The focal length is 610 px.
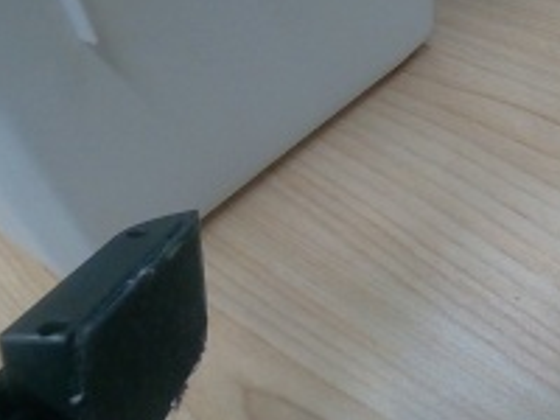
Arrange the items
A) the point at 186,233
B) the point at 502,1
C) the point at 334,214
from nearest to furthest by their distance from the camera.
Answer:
the point at 186,233
the point at 334,214
the point at 502,1

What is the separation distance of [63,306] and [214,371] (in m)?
0.084

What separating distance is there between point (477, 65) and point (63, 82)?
144mm

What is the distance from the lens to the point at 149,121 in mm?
154

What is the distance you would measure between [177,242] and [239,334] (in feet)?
0.240

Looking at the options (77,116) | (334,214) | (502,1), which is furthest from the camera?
(502,1)

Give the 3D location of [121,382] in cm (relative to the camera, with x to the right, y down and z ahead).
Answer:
(-1.8, 2.0, 7.2)

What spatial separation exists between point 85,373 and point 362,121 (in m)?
0.155

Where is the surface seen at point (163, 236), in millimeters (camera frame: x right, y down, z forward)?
(-16, 4, 88)

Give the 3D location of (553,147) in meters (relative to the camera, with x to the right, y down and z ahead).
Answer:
(0.085, -0.020, 0.179)

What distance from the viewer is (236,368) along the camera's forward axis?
0.148 meters

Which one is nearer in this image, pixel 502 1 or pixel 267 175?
pixel 267 175

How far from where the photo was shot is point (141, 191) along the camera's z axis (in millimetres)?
161

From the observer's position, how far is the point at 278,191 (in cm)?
18.9

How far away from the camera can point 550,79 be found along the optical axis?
0.666 ft

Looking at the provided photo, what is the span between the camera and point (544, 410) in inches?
4.88

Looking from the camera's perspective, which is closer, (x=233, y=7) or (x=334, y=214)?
(x=233, y=7)

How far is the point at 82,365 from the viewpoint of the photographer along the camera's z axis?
6.5 centimetres

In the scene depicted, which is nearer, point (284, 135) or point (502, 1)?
point (284, 135)

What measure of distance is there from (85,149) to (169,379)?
7.7 centimetres

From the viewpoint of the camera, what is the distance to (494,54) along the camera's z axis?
0.219 metres

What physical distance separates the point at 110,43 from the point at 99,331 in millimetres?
88

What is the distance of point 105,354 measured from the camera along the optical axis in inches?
2.71
